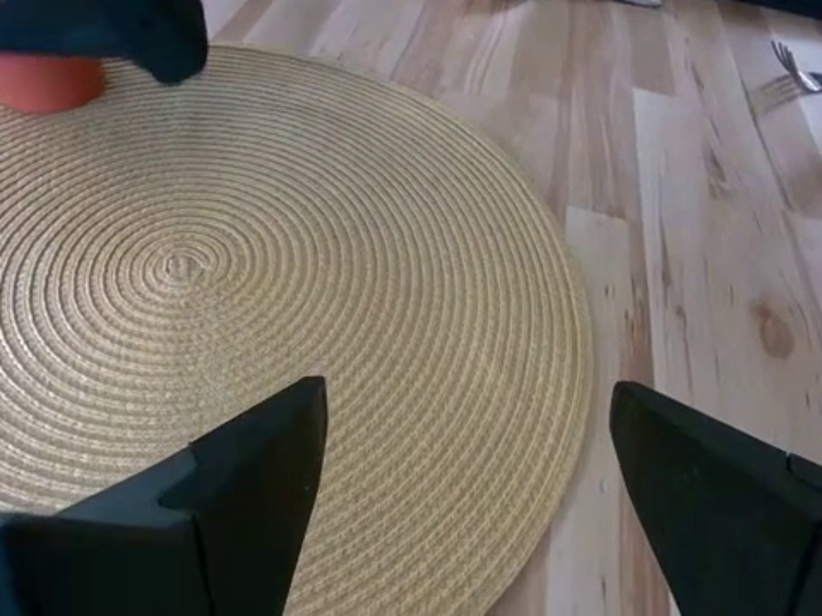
What translation of the gripper, in its own frame, lands the fingertips on the orange plastic cup, in cm? Positive means right and down and forward.
(-21.5, -7.0, 21.3)

